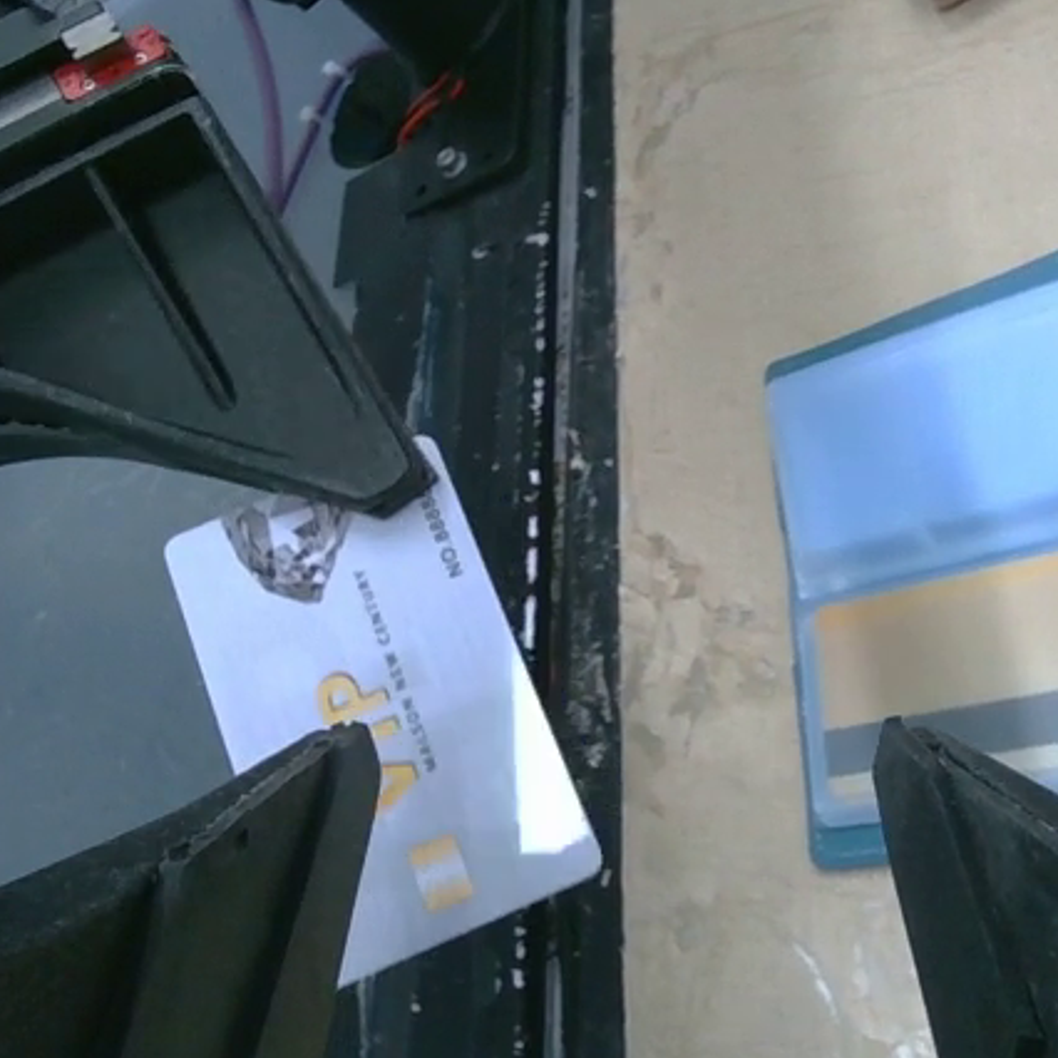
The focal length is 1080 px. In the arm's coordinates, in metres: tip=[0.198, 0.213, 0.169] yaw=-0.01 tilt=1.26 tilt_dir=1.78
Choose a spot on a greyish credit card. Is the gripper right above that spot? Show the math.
Greyish credit card: pixel (339, 604)
Going straight down, the gripper lands at: (981, 901)
Error right in the image ≈ -0.060 m
Error up in the image ≈ 0.038 m
Image right, in the arm's axes = (cos(yaw), sin(yaw)) = (cos(-0.01), sin(-0.01)) = (1.000, -0.010)
Image up, in the arm's axes = (-sin(yaw), cos(yaw)) = (0.010, 1.000)
Move = error right × image right + error up × image up = -0.060 × (1.000, -0.010) + 0.038 × (0.010, 1.000) = (-0.060, 0.039) m
Goal = tip + move = (0.198, 0.213) + (-0.060, 0.039) = (0.138, 0.252) m
Distance to move = √((-0.060)² + 0.039²) = 0.072 m
Lined up (within 0.02 m)? 0.072 ≥ 0.02, so no
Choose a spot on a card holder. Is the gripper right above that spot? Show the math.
Card holder: pixel (982, 604)
Going straight down, the gripper lands at: (981, 901)
Error right in the image ≈ 0.014 m
Error up in the image ≈ 0.072 m
Image right, in the arm's axes = (cos(yaw), sin(yaw)) = (cos(-0.01), sin(-0.01)) = (1.000, -0.010)
Image up, in the arm's axes = (-sin(yaw), cos(yaw)) = (0.010, 1.000)
Move = error right × image right + error up × image up = 0.014 × (1.000, -0.010) + 0.072 × (0.010, 1.000) = (0.015, 0.072) m
Goal = tip + move = (0.198, 0.213) + (0.015, 0.072) = (0.213, 0.285) m
Distance to move = √(0.015² + 0.072²) = 0.074 m
Lined up (within 0.02 m)? 0.074 ≥ 0.02, so no
